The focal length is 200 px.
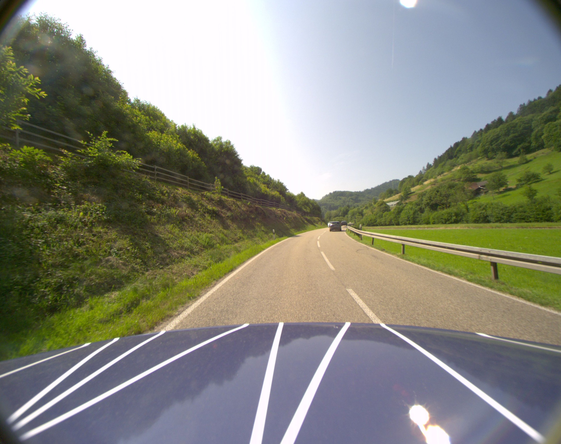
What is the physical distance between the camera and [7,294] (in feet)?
10.8

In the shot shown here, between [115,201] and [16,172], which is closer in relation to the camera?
[16,172]

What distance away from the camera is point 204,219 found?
38.7 ft

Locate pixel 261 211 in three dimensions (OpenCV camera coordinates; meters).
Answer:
(-2.27, -1.40, 22.18)

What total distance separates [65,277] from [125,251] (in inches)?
59.2

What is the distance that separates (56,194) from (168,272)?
396 cm

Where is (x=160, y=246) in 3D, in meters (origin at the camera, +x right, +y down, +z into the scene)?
(-4.15, 0.75, 6.74)

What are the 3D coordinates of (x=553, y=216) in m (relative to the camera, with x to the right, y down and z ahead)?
(83.05, -2.28, 60.05)

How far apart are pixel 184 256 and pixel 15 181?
4577 millimetres

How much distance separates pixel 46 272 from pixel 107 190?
176 inches

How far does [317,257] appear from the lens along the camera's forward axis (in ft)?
30.9

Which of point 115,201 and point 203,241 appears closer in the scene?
point 115,201

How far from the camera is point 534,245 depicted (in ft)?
74.5

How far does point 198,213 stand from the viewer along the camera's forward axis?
38.8ft

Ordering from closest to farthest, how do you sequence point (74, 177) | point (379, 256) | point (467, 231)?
point (74, 177), point (379, 256), point (467, 231)

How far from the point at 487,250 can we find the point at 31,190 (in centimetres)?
3559

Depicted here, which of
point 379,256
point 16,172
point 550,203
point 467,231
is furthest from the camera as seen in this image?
point 550,203

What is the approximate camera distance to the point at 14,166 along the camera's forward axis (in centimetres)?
546

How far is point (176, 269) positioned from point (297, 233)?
2237 cm

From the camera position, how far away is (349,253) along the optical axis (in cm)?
1045

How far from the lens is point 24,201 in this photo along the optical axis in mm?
5108

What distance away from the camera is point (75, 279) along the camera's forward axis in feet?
13.0
